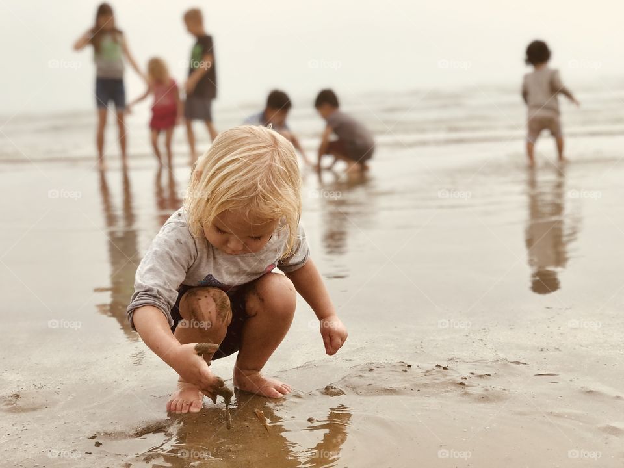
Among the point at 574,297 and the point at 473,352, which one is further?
the point at 574,297

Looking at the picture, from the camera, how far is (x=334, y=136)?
1029cm

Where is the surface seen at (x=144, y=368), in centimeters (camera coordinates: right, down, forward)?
(-62, 50, 288)

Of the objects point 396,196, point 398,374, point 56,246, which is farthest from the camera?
point 396,196

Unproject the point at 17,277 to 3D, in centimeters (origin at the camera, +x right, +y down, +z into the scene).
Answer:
(-162, 24, 427)

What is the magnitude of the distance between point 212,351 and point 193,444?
279mm

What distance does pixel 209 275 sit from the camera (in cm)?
250

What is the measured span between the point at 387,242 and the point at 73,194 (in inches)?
150

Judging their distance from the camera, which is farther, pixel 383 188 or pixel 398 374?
pixel 383 188

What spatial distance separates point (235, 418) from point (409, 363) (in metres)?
0.72

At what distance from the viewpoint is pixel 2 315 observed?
3584 mm

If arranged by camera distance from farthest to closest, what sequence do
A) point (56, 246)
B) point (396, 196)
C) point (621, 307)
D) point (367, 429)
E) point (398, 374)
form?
point (396, 196)
point (56, 246)
point (621, 307)
point (398, 374)
point (367, 429)

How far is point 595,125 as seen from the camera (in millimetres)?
13992

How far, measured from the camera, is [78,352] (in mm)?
3061

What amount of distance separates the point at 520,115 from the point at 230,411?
53.5 ft

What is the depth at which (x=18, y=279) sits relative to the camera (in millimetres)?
4246

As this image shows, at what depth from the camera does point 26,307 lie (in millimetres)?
3713

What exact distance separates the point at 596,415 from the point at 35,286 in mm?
2901

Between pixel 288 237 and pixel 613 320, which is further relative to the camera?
pixel 613 320

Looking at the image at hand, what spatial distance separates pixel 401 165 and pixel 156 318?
7463 mm

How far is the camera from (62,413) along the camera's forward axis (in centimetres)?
248

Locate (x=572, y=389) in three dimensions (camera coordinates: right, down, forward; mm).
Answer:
(845, 504, 2514)

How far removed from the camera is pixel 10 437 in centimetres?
230
